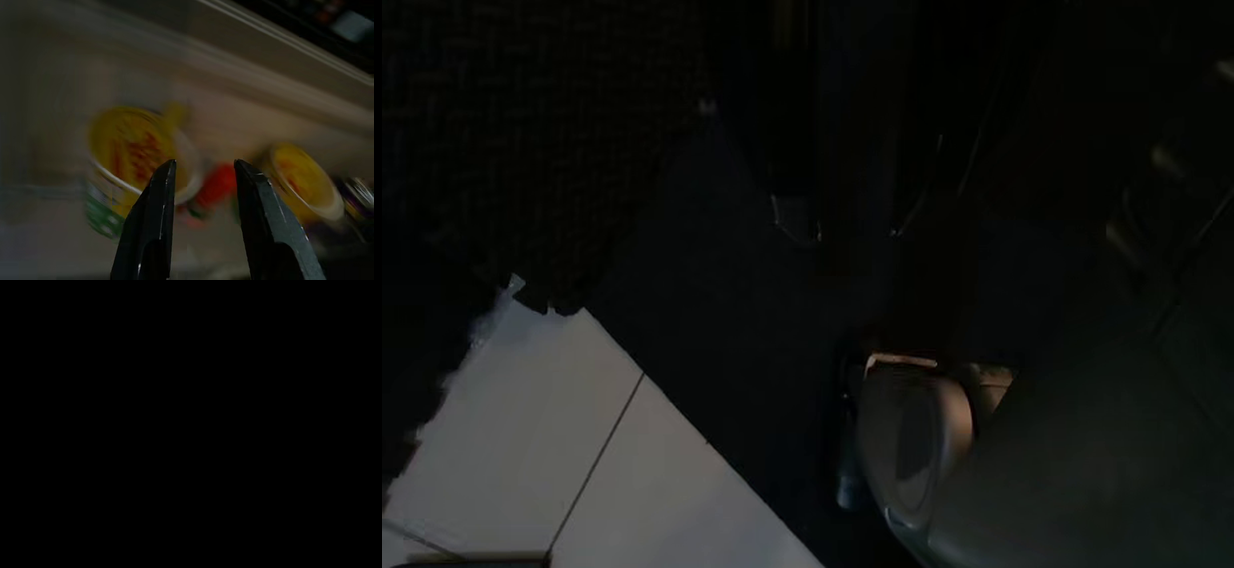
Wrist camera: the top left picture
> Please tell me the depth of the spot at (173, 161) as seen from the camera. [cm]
Approximately 10.2cm
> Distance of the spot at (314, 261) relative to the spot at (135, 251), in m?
Approximately 0.046m
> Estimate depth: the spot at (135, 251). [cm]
Approximately 6.3cm
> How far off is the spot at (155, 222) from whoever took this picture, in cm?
Approximately 6.9cm
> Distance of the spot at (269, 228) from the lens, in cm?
Approximately 6.7cm
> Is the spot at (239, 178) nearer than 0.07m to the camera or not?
No
